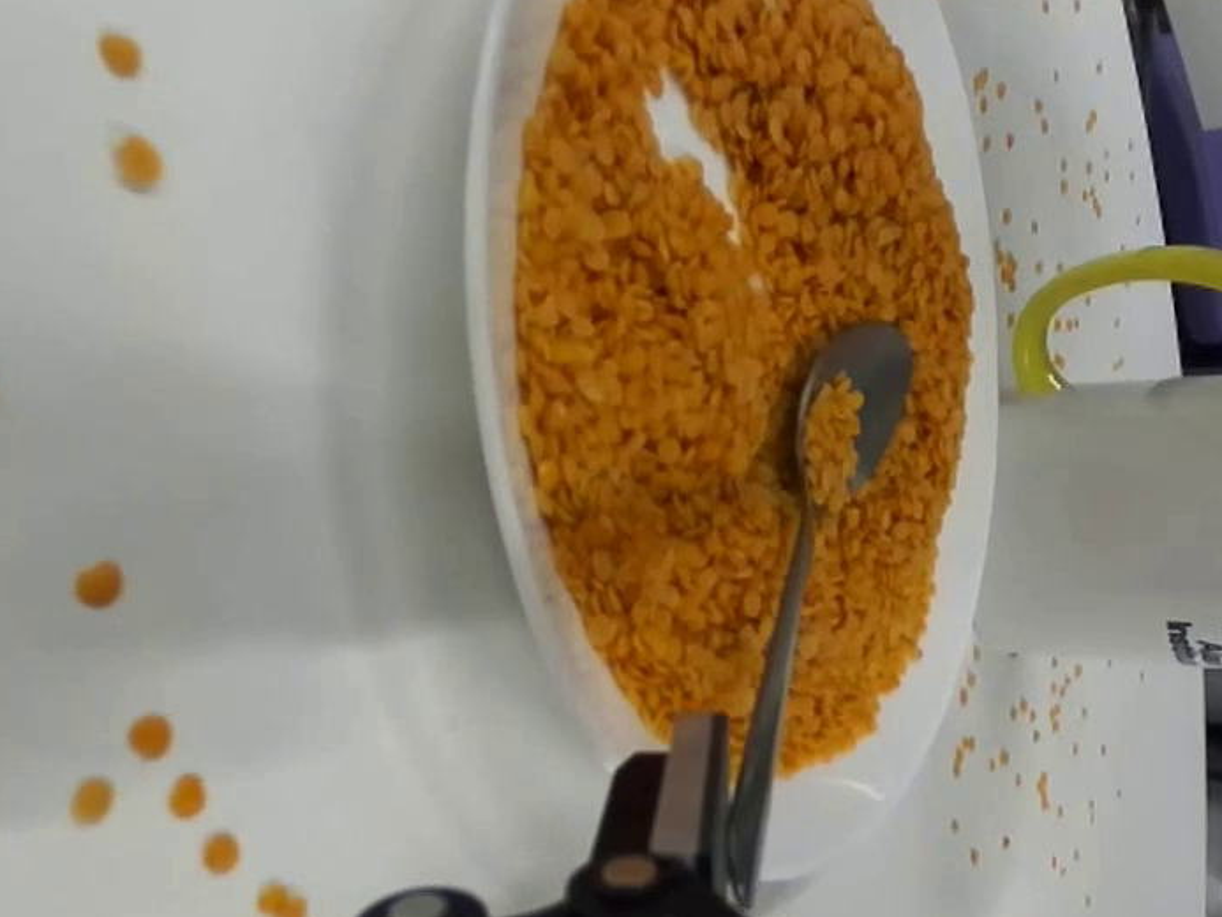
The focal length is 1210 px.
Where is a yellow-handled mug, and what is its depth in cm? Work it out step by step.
Position in the image: (1180, 487)
Endpoints: (1163, 657), (1196, 248)
Apparent size = √((1196 - 1163)² + (657 - 248)²) = 410 px
Physical size ≈ 10.4 cm
Distance from the camera = focal length · physical size / apparent size = 1210 · 10.4 / 410 = 30.7 cm
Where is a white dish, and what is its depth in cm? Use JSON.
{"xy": [836, 799], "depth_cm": 23.6}
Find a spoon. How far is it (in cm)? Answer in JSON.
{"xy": [866, 350], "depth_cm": 23.6}
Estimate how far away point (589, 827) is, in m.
0.188
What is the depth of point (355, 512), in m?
0.146
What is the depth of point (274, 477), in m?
0.135
